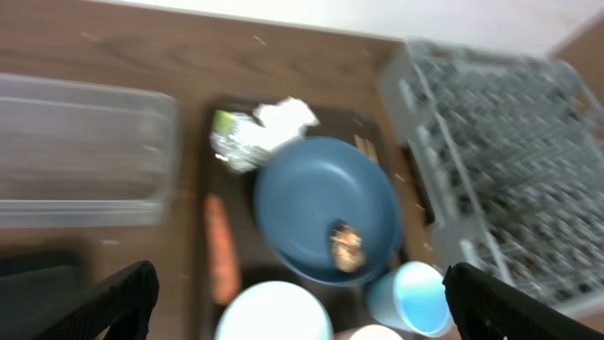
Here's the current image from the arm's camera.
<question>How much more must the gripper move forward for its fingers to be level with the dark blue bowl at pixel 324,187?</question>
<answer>33.6 cm in the pointing direction.</answer>
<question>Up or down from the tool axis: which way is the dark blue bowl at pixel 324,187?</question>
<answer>It's down in the gripper's frame.</answer>
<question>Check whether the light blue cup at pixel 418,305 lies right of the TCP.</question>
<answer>Yes</answer>
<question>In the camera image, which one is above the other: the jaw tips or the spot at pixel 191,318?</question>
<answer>In the camera image, the jaw tips are above the spot at pixel 191,318.</answer>
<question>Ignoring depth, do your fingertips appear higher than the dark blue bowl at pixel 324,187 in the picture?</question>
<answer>No.</answer>
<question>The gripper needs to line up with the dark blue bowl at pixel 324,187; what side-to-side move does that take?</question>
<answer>Looks like 3.0 cm right.</answer>
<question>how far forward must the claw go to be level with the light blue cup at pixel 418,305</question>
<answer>Still 20.0 cm.</answer>
